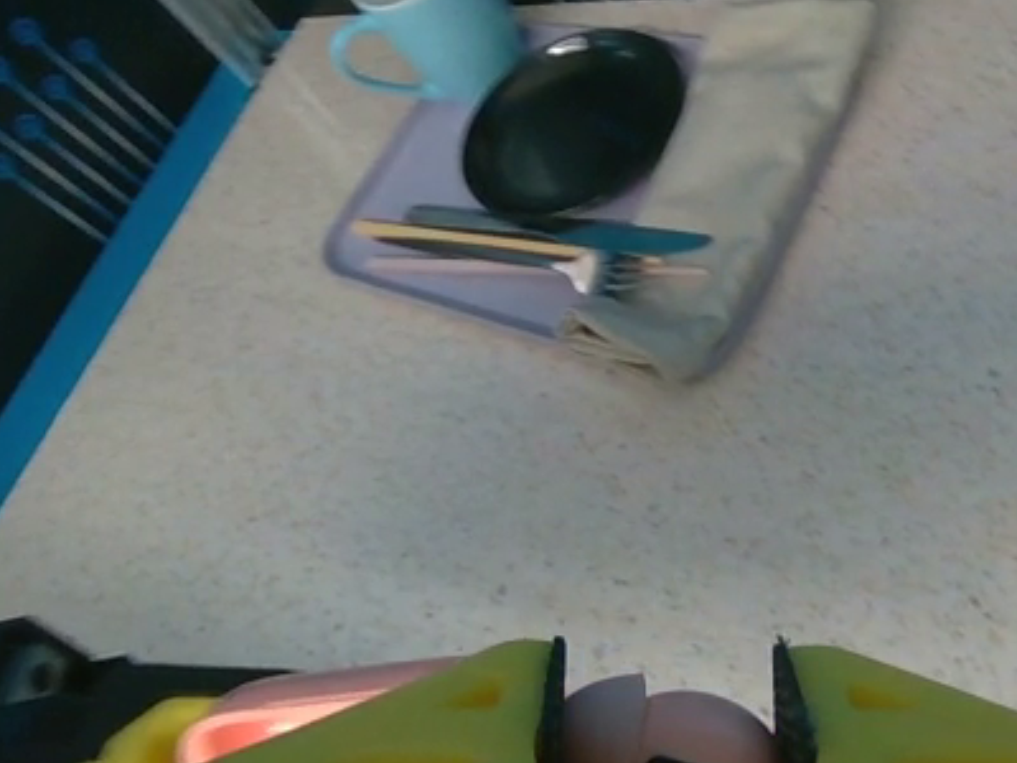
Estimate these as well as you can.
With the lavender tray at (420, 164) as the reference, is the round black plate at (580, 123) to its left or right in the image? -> right
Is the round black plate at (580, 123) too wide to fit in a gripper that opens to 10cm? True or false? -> true
